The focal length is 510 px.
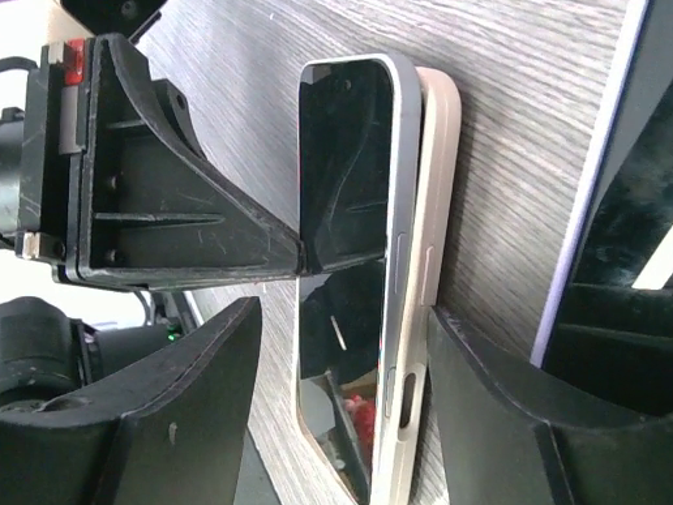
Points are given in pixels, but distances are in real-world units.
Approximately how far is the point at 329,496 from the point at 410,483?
0.233 feet

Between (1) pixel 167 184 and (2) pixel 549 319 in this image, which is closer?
(2) pixel 549 319

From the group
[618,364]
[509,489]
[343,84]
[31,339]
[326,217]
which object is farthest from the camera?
[31,339]

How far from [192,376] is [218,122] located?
25.8 cm

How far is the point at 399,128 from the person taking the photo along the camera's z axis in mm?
132

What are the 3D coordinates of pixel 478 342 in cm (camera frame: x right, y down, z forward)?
(3.0, 1.9, 10.7)

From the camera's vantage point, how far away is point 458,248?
0.15 m

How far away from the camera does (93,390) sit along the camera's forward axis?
82mm

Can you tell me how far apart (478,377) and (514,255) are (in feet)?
0.17

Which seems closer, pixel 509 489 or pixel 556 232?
pixel 509 489

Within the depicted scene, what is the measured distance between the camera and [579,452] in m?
0.05

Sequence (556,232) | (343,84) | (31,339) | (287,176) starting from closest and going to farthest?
(556,232) → (343,84) → (287,176) → (31,339)

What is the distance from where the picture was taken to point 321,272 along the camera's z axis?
18.7 cm

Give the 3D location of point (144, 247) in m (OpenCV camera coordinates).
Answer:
(-0.075, -0.002, 0.201)

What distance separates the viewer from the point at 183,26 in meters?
0.37

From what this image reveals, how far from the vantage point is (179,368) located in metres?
0.09

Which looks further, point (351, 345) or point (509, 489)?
point (351, 345)

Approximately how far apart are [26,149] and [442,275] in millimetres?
161

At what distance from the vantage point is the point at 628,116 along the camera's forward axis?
0.09m

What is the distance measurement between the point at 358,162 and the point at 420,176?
2.5cm

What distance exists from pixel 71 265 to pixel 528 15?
170 millimetres

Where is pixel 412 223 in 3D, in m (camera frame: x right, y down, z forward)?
(0.021, -0.008, 0.141)

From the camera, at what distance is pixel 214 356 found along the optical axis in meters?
0.10
